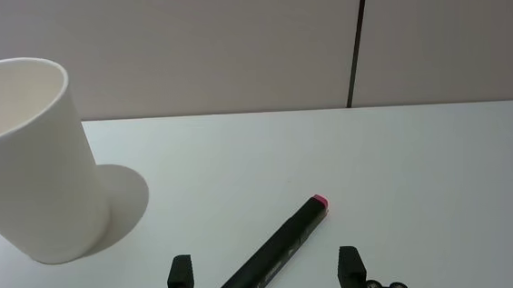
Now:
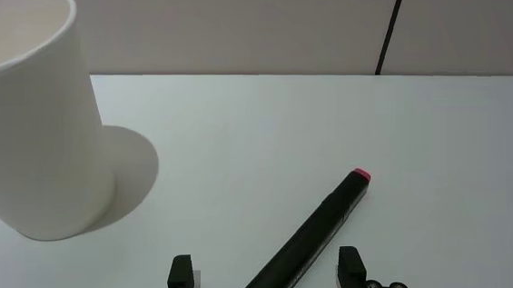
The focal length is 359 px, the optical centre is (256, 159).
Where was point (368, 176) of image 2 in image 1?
[325, 202]
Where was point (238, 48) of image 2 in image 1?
[220, 90]
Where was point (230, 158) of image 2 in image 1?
[209, 188]
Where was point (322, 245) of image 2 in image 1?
[280, 263]
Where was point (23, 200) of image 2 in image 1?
[30, 230]
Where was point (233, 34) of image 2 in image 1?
[214, 78]
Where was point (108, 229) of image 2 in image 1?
[103, 252]
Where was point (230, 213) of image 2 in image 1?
[206, 236]
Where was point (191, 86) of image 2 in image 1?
[180, 124]
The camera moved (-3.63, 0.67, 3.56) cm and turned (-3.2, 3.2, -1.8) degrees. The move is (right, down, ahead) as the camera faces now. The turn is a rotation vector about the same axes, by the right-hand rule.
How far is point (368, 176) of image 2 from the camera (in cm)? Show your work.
Match in image 1: (325, 202)
Lens distortion: small
Corrected for the turn = (325, 202) rotated by (3.2, -3.2, 1.8) degrees = (303, 183)
Shift in x = 303 - 368 = -65 px
Pixels from centre = 303 - 256 = 47 px
Depth = (focal length × move right - pixels from centre × move ahead) / shift = (359 × (-3.63) - 47 × 3.56) / (-65) = (-1303.17 - 167.32) / (-65) = -1470.49 / (-65) = 22.6 cm
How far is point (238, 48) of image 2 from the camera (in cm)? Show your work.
Match in image 1: (220, 90)
Lens distortion: small
Corrected for the turn = (220, 90) rotated by (3.2, -3.2, 1.8) degrees = (202, 67)
Shift in x = 202 - 238 = -36 px
Pixels from centre = 202 - 256 = -54 px
Depth = (focal length × move right - pixels from centre × move ahead) / shift = (359 × (-3.63) - (-54) × 3.56) / (-36) = (-1303.17 - (-192.24)) / (-36) = -1110.93 / (-36) = 30.9 cm
